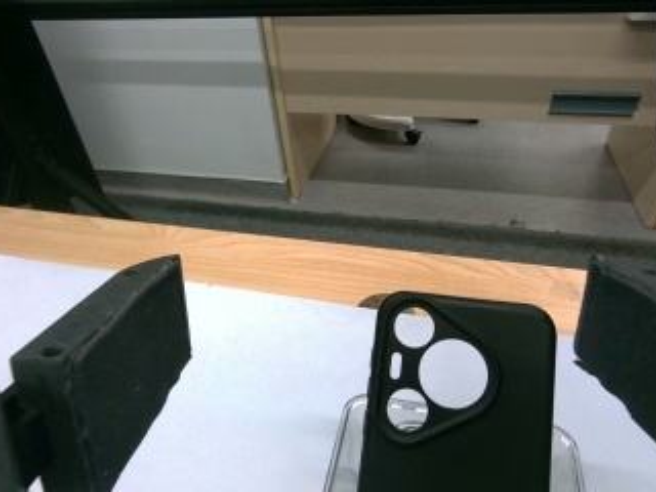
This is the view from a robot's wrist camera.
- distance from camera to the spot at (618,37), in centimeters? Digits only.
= 105.7
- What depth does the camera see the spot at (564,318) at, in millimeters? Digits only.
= 342
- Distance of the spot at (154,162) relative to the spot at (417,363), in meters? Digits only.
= 1.685
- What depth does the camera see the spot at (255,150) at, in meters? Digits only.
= 1.541
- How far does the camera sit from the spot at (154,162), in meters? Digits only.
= 1.688
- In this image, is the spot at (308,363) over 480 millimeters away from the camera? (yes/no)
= No
